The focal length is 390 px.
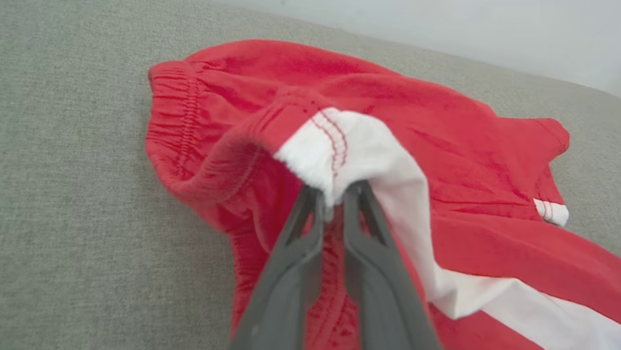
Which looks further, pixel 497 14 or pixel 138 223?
pixel 497 14

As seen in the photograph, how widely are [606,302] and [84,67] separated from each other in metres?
0.316

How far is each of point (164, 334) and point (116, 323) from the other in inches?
0.66

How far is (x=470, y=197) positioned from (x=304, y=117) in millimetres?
175

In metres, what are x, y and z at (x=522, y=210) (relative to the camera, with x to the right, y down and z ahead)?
(0.136, 0.023, 0.247)

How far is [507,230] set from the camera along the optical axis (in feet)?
0.715

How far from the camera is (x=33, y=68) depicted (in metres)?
0.194

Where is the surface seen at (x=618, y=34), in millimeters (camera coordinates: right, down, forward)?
(542, -247, 639)

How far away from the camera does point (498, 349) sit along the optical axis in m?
0.186

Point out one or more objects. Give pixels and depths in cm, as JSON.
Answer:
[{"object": "cloth", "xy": [472, 190], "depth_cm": 24.1}]

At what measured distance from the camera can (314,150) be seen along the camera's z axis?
0.298 feet

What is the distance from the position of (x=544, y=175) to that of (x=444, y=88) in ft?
0.321

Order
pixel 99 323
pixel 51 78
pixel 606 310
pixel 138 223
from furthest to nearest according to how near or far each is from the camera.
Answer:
pixel 606 310
pixel 51 78
pixel 138 223
pixel 99 323

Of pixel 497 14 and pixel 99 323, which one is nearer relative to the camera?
pixel 99 323

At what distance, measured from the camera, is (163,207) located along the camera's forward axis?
0.565ft

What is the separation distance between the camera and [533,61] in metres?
0.658

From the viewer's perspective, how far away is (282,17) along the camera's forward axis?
1.031ft

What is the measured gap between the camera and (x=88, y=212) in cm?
16.1
